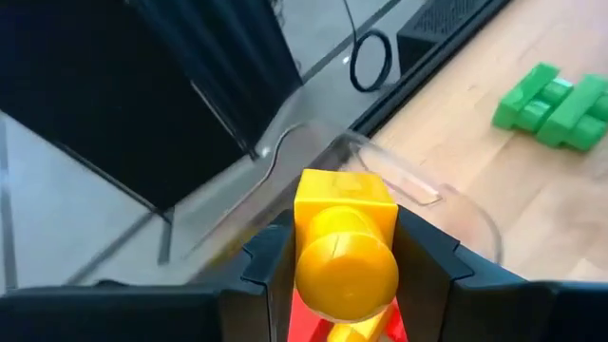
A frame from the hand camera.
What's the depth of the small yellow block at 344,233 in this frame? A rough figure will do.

3 inches

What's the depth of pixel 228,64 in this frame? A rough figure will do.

52 inches

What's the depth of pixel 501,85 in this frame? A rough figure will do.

13 inches

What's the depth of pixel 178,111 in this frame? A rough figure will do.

49 inches

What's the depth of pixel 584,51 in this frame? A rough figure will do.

13 inches

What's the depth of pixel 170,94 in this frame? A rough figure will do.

47 inches

